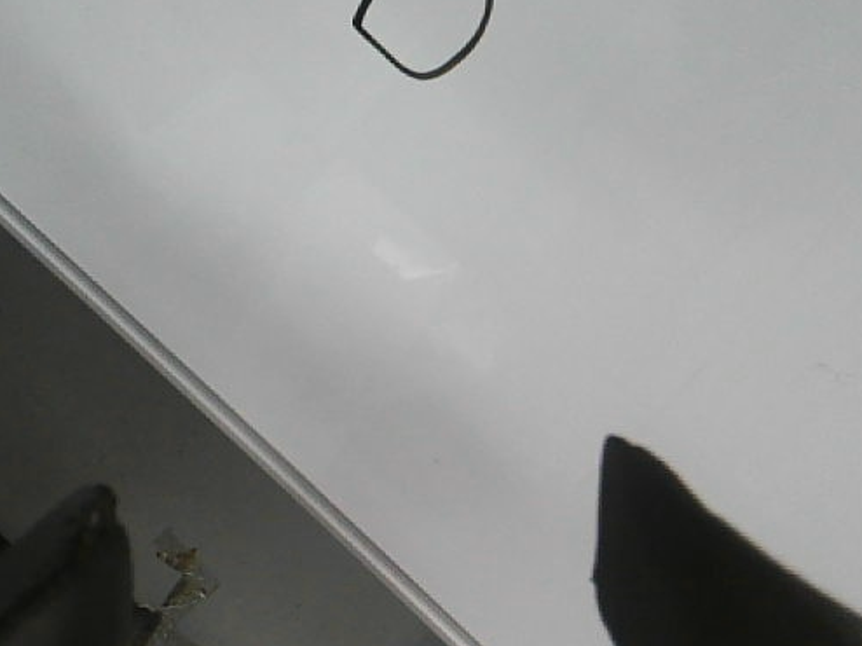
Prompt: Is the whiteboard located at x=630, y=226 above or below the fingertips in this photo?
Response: Above

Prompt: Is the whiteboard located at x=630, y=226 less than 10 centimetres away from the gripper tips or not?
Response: No

